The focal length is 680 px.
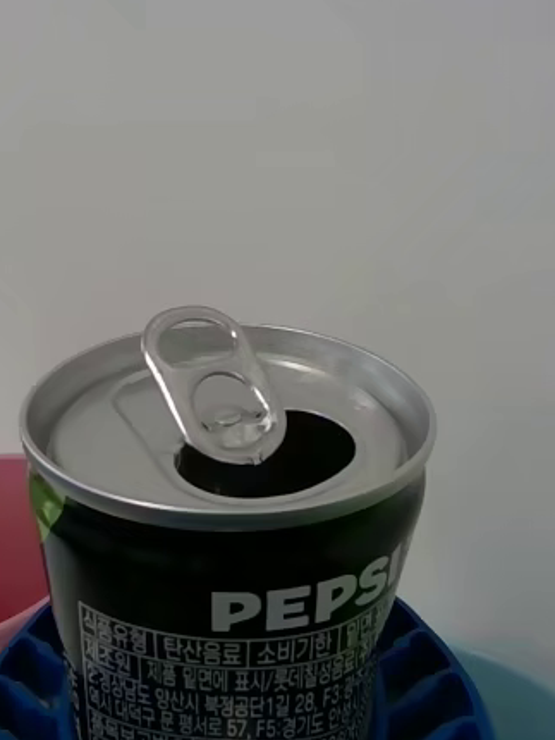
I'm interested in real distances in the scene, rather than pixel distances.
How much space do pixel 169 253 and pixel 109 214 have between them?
44 millimetres

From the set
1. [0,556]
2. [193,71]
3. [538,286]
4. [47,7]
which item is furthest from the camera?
[0,556]

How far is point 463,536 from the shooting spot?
0.262m

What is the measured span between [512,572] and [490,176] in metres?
0.141

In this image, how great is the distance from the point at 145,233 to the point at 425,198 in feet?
0.470

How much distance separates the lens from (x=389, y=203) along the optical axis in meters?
0.232

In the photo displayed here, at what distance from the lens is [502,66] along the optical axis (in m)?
0.196

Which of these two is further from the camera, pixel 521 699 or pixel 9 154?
pixel 9 154

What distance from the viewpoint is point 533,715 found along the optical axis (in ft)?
0.816

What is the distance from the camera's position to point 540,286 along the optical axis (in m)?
0.211

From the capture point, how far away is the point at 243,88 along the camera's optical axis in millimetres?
253

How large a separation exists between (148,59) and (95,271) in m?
0.114

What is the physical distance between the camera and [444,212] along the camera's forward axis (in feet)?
0.727

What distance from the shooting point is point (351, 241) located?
0.247m

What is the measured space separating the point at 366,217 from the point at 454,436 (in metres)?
0.084

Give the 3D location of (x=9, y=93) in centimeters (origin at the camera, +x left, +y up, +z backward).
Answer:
(14.1, 14.5, -34.4)

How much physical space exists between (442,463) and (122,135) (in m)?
0.198

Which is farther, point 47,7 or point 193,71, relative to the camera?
point 47,7

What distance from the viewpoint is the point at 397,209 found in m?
0.231

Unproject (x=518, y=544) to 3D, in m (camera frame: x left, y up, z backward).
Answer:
(-0.085, -0.062, -0.247)

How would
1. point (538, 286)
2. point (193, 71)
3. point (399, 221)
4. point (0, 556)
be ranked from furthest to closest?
point (0, 556)
point (193, 71)
point (399, 221)
point (538, 286)

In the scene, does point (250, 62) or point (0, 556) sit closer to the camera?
point (250, 62)

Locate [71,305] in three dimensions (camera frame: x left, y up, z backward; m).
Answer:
(0.117, 0.037, -0.375)
